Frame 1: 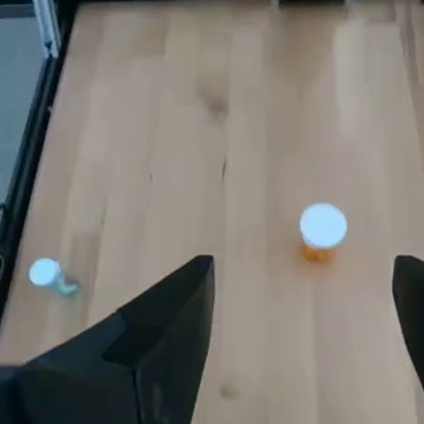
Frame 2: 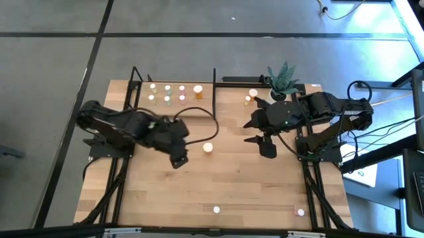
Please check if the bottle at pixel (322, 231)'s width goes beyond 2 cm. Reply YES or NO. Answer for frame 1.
YES.
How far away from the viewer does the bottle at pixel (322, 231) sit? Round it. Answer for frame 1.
42 cm.
